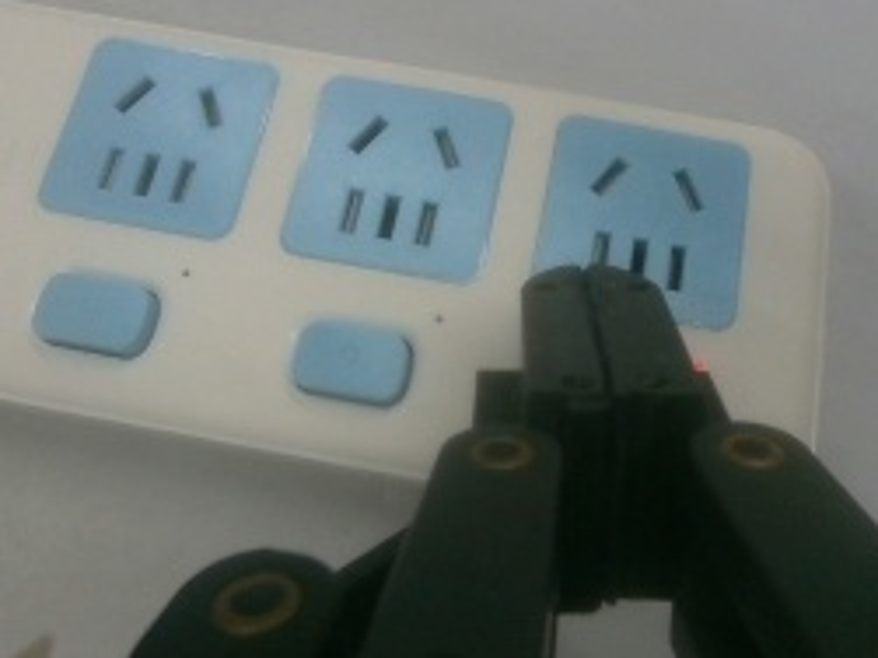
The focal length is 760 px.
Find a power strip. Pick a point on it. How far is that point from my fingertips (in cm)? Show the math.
Where the fingertips would meet: pixel (576, 334), depth ≈ 11.2 cm
Power strip: pixel (302, 225), depth ≈ 12.5 cm
Ahead = object depth - fingertip depth = 12.5 - 11.2 = 1.3 cm
Right of the fingertips ≈ -4.4 cm
Down from the fingertips ≈ -1.7 cm
Total distance = √(ahead² + right² + down²) = √(1.3² + (-4.4)² + (-1.7)²) = 4.9 cm
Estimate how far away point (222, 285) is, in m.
0.122
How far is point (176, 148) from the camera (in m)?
0.128
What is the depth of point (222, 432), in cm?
11.6
